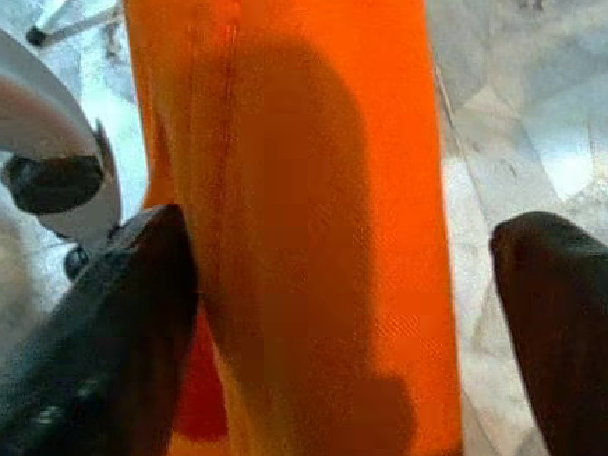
Query: What distance is pixel <498, 262> from the camera at (centimetres)? Number only.
Result: 11.0
Query: depth of pixel <106, 346>
[centimetres] Number only.
Result: 6.3
Query: Range to pixel <511, 148> (centimetres)? Number only.
Result: 90.8
Query: the depth at pixel <536, 87> (centimetres)? Number only.
Result: 95.1
Query: What's the range from the camera to pixel <561, 177> (centimetres)? Number only.
Result: 89.0
